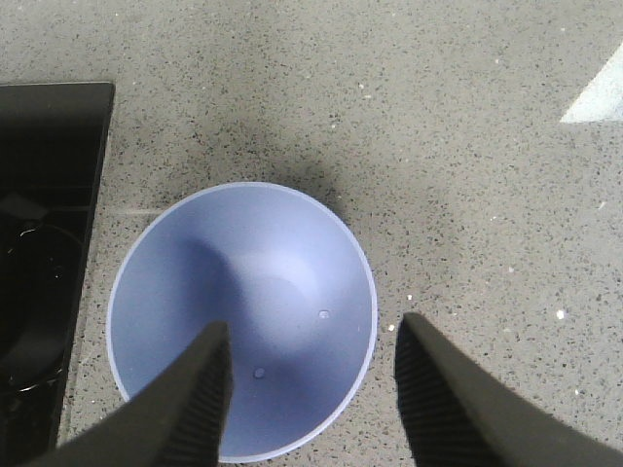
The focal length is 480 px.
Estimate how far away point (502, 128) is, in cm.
35.5
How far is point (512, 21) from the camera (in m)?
0.383
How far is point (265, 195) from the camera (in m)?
0.281
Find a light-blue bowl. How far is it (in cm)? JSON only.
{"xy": [254, 257], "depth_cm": 31.8}
